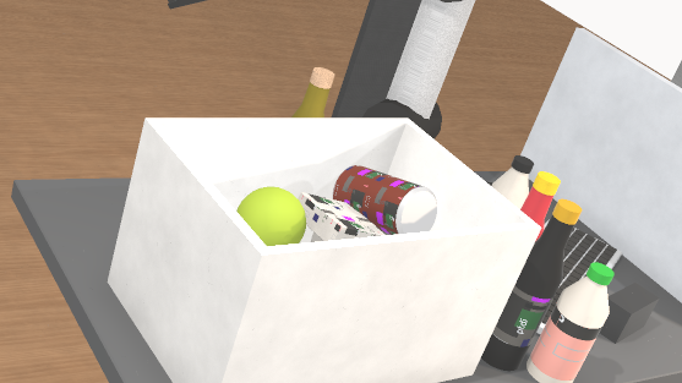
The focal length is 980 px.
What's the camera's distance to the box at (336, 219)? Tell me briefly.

Approximately 106.3 cm.

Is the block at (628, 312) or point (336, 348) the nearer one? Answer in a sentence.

Pretty sure it's point (336, 348).

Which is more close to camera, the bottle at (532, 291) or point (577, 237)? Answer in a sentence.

The bottle at (532, 291) is nearer.

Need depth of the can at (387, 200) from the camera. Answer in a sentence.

I'd say 113.2 cm.

